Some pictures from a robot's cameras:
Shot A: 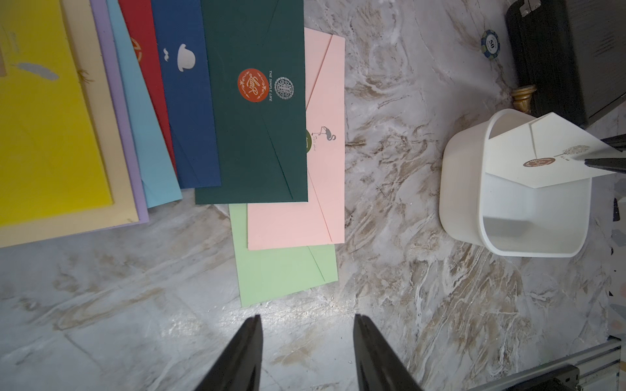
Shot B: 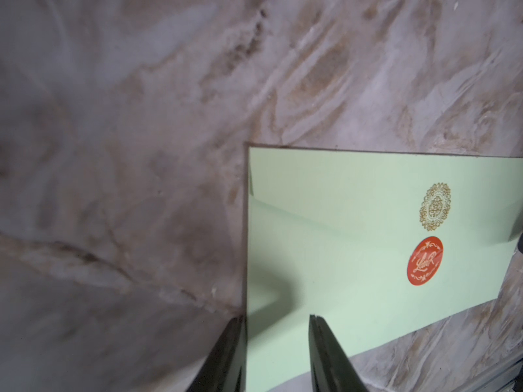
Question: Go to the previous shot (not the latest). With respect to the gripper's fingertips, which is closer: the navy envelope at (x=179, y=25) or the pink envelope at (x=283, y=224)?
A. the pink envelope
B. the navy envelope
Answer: A

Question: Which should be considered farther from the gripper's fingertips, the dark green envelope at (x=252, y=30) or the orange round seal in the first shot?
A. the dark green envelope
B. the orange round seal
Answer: A

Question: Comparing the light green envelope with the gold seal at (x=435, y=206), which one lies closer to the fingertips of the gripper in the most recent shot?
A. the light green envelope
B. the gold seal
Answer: A

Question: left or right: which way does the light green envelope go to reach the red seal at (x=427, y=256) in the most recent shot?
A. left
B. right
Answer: B

